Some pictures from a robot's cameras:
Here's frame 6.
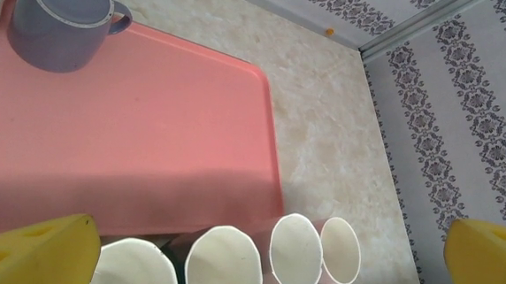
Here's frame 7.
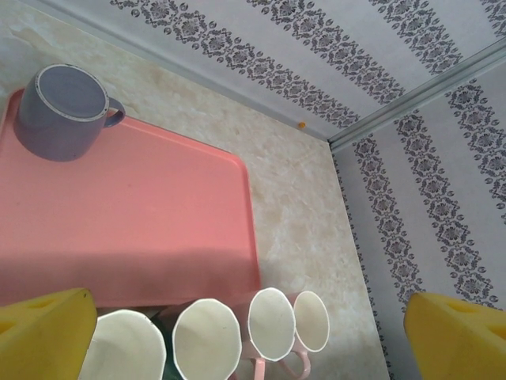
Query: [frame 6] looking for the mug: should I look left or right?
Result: Left.
